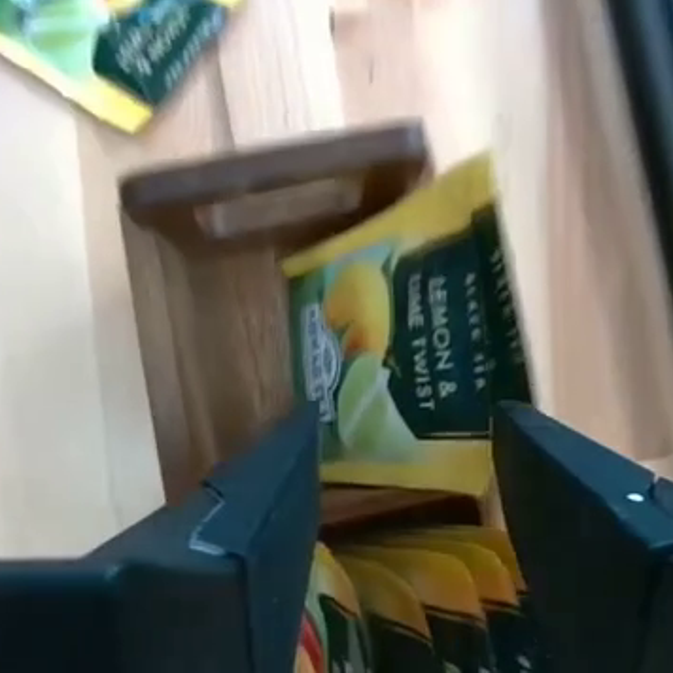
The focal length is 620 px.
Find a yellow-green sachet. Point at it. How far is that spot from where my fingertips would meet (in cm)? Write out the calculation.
Where the fingertips would meet: at (421, 436), depth: about 10.9 cm
Yellow-green sachet: at (411, 333), depth: about 14.0 cm
Ahead = object depth - fingertip depth = 14.0 - 10.9 = 3.1 cm
Right of the fingertips: about 0.1 cm
Down from the fingertips: about -1.8 cm
Total distance = sqrt(ahead^2 + right^2 + down^2) = sqrt(3.1^2 + 0.1^2 + (-1.8)^2) = 3.6 cm
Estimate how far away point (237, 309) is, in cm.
18.6
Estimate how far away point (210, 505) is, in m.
0.068
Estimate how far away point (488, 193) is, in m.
0.127
